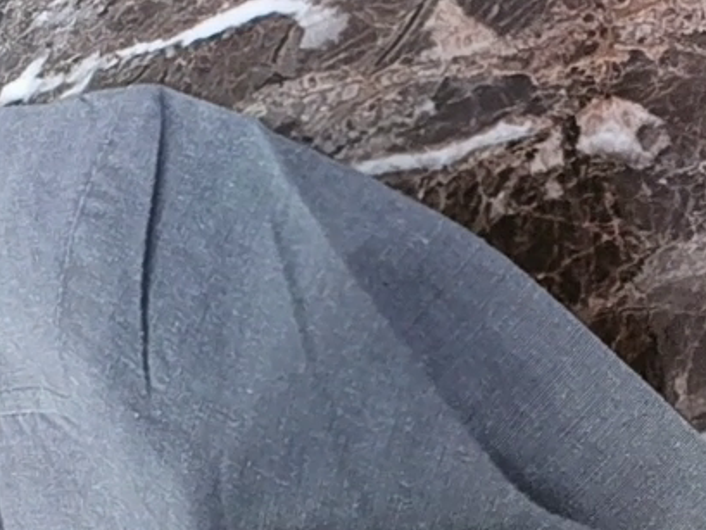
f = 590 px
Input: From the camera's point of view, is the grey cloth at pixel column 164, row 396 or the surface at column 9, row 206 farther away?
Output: the surface at column 9, row 206
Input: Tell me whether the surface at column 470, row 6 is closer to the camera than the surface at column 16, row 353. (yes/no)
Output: yes
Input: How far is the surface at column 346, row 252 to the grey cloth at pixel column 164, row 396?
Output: 49 mm
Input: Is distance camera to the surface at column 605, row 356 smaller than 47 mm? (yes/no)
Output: no
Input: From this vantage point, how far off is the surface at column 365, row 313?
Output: 107 mm
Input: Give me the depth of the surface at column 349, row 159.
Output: 113 mm
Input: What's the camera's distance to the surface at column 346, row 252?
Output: 109 mm
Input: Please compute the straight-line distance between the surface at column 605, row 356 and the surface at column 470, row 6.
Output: 71 mm
